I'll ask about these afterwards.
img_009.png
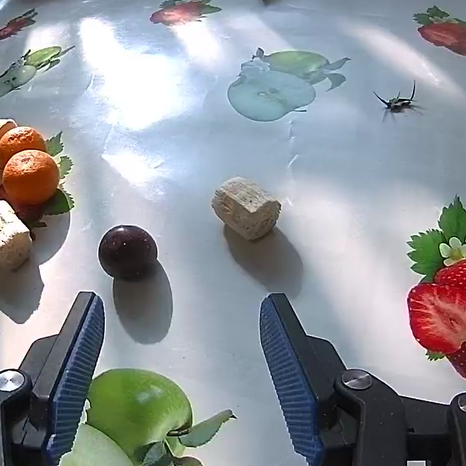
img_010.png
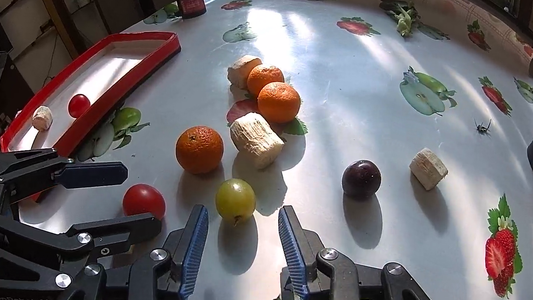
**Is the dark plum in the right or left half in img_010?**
right

